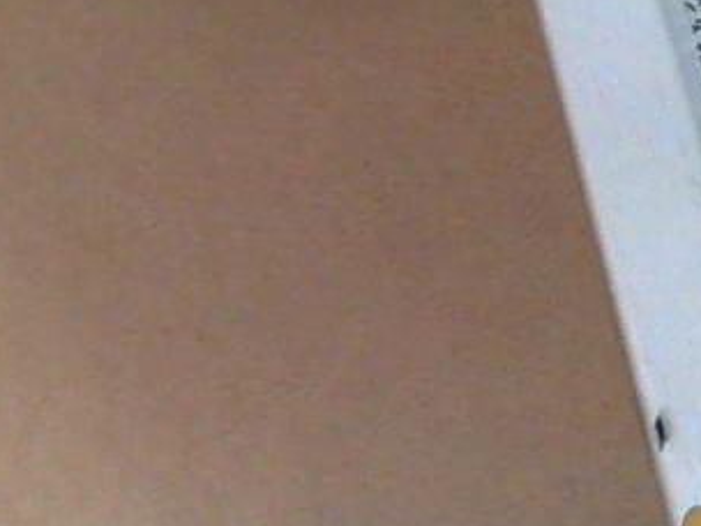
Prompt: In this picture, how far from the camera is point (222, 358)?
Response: That's 174 millimetres.

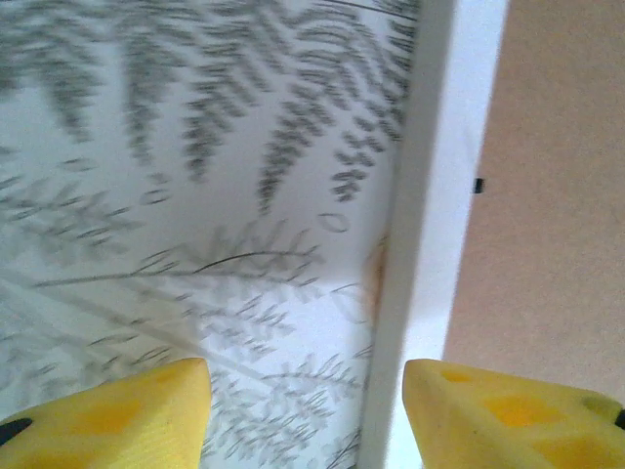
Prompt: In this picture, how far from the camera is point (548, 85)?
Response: That's 123 millimetres.

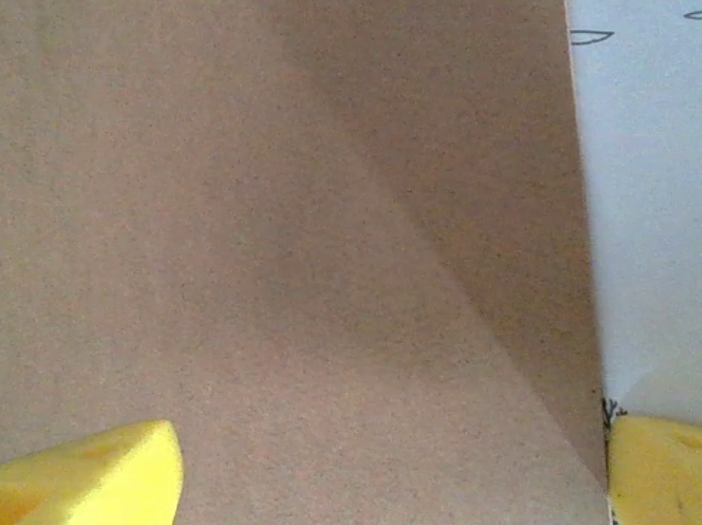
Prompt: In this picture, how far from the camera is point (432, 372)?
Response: That's 105 millimetres.

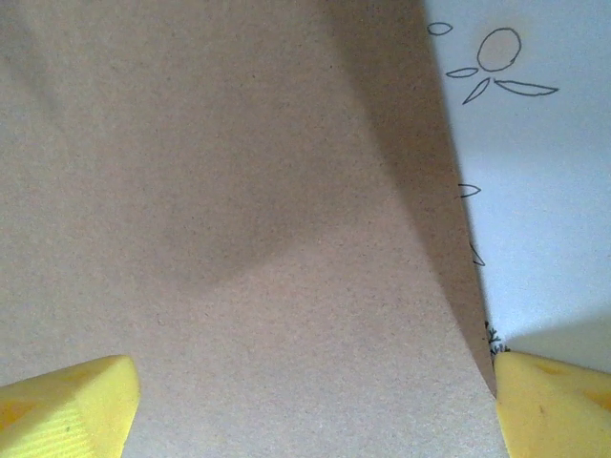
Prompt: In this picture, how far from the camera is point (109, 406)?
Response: That's 82 millimetres.

